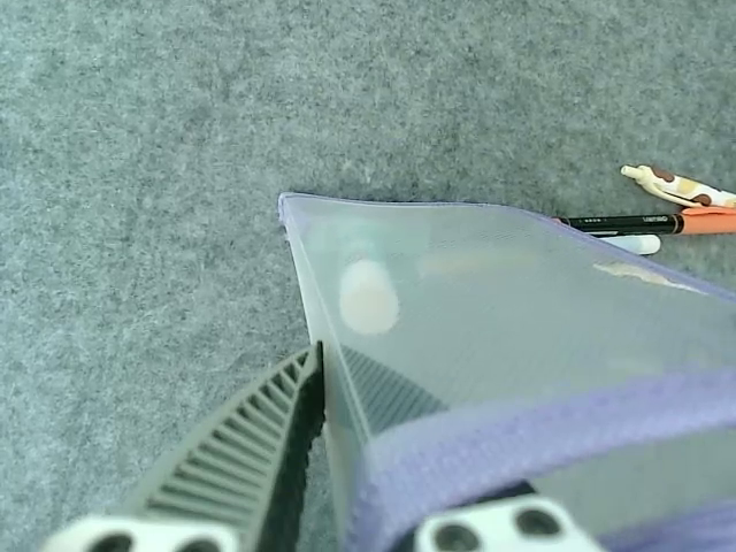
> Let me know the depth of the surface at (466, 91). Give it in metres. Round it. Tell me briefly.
Seen from the camera, the surface at (466, 91) lies at a depth of 0.24 metres.
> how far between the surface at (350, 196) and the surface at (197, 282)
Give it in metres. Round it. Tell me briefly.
The surface at (197, 282) lies at a distance from the surface at (350, 196) of about 0.08 metres.
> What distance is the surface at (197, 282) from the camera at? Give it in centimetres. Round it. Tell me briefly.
Relative to the camera, the surface at (197, 282) sits at a depth of 23 centimetres.
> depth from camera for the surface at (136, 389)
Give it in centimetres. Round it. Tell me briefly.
The camera is separated from the surface at (136, 389) by 22 centimetres.
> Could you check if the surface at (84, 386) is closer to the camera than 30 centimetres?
yes
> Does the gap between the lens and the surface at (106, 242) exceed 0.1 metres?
yes
